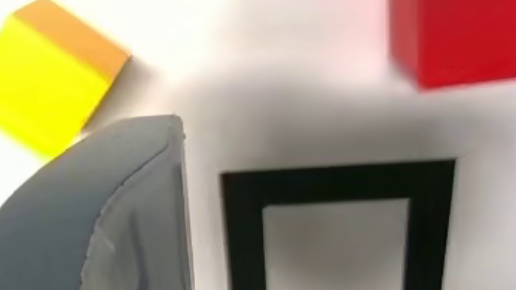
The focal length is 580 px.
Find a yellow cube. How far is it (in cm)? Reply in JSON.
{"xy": [49, 70], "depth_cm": 19.4}
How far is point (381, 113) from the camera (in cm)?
23.1
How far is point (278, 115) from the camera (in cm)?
23.5
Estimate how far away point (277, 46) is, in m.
0.223
